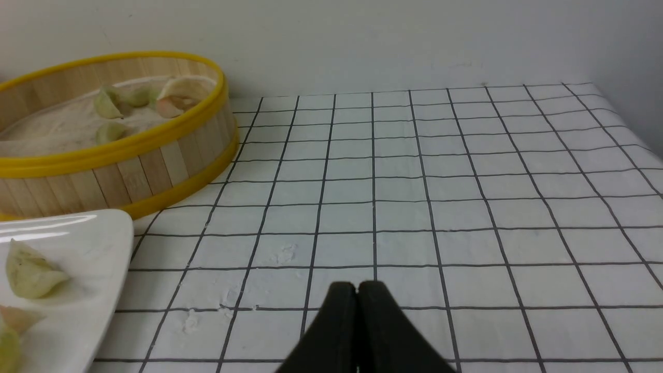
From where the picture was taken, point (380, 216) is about 39.5 cm away.
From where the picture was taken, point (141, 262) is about 36.7 cm away.
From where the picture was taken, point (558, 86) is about 59.1 cm away.
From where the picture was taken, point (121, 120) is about 51.4 cm away.
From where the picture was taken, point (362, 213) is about 40.0 cm away.
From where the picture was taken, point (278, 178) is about 45.5 cm away.
